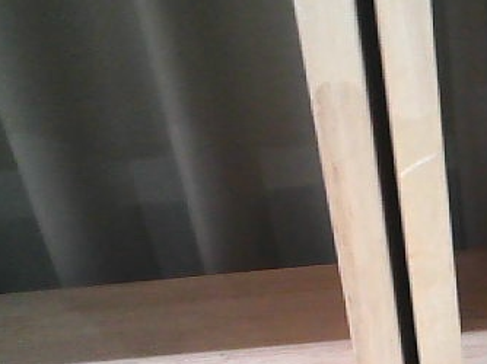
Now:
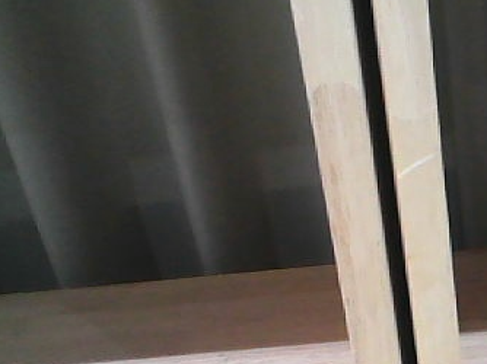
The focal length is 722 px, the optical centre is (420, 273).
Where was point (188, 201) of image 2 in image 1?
[190, 201]
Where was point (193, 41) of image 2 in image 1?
[194, 41]
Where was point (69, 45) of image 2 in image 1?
[70, 45]
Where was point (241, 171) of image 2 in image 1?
[242, 170]
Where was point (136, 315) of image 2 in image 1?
[137, 314]
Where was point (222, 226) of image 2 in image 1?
[223, 225]
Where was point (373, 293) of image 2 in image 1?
[376, 290]
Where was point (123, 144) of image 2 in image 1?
[124, 144]
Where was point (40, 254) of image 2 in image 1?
[41, 253]
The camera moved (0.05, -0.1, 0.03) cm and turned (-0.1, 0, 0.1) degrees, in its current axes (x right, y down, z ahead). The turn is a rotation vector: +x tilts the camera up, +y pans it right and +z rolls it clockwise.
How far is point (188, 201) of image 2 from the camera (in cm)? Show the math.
Match in image 1: (190, 201)
Lens distortion: small
With the camera's turn undone = (190, 201) rotated by (0.1, 0, -0.1) degrees = (190, 200)
Shift in x = 190 - 188 = 2 px, too small to triangulate
Estimated depth ≈ 65.3 cm
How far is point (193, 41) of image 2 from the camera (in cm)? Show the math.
Match in image 1: (194, 41)
Lens distortion: small
With the camera's turn undone = (194, 41) rotated by (0.1, 0, -0.1) degrees = (193, 40)
Shift in y = 40 - 41 = -1 px, too small to triangulate
Estimated depth ≈ 60.2 cm
